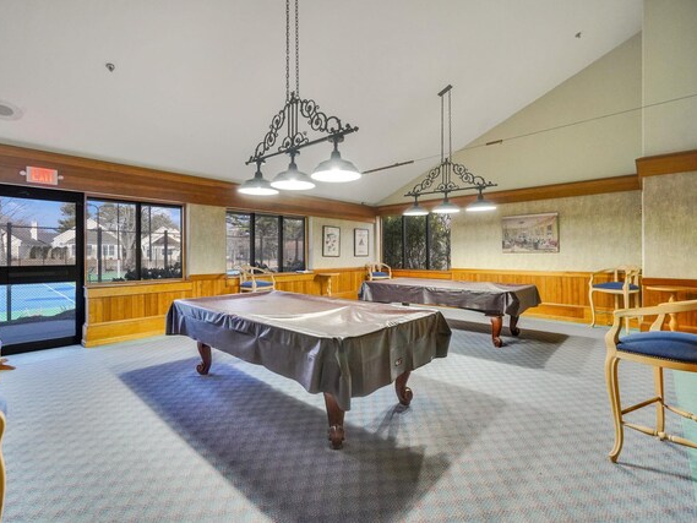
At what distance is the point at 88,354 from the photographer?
4309 millimetres

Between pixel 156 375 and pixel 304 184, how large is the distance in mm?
2505

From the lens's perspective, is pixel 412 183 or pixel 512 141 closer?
pixel 512 141

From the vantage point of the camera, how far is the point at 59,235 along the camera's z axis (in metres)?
4.61

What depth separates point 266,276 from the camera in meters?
6.73

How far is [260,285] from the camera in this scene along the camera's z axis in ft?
20.1

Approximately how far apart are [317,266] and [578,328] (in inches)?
198

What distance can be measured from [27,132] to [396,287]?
16.2 feet

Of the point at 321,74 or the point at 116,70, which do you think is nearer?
the point at 116,70

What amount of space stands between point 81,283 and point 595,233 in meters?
8.19

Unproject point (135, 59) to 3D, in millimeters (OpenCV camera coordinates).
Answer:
(-2163, -2048, 3539)

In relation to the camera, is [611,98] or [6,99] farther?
[611,98]

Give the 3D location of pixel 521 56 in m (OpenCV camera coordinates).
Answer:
(2.61, -3.11, 5.46)

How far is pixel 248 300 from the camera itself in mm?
3562

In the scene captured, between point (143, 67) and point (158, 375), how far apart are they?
10.5ft

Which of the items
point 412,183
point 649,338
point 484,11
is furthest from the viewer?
point 412,183

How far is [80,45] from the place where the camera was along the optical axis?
3.23 m

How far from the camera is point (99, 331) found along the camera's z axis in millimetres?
4746

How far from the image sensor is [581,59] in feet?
19.8

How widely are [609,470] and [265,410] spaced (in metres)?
2.27

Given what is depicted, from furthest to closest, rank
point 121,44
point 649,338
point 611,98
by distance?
point 611,98 → point 121,44 → point 649,338

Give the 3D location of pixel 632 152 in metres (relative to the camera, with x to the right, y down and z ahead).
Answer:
(4.69, -1.80, 5.99)

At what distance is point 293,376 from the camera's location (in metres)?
2.18
